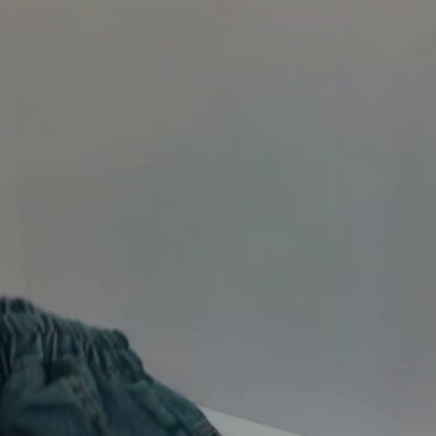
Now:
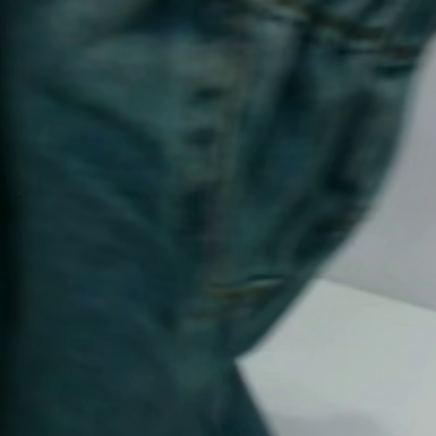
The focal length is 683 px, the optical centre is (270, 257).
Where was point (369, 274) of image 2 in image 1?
[242, 398]
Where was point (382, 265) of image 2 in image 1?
[251, 390]
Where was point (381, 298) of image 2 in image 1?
[250, 418]
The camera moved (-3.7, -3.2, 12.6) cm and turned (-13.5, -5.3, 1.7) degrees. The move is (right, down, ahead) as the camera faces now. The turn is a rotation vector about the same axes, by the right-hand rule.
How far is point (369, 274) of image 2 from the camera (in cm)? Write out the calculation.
Same point in image 1: (242, 398)
Lens distortion: small
With the camera's turn undone = (242, 398) rotated by (13.5, 5.3, -1.7) degrees = (307, 235)
Shift in x = 307 - 369 = -62 px
Pixels from centre = 307 - 270 = 37 px
Depth = (focal length * move right - pixels from centre * move ahead) / shift = (683 * (-3.7) - 37 * 12.6) / (-62) = (-2527.1 - 466.2) / (-62) = -2993.3 / (-62) = 48.3 cm
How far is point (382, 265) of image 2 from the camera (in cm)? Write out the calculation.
Same point in image 1: (251, 390)
Lens distortion: small
With the camera's turn undone = (251, 390) rotated by (13.5, 5.3, -1.7) degrees = (316, 227)
Shift in x = 316 - 382 = -66 px
Pixels from centre = 316 - 270 = 46 px
Depth = (focal length * move right - pixels from centre * move ahead) / shift = (683 * (-3.7) - 46 * 12.6) / (-66) = (-2527.1 - 579.6) / (-66) = -3106.7 / (-66) = 47.1 cm
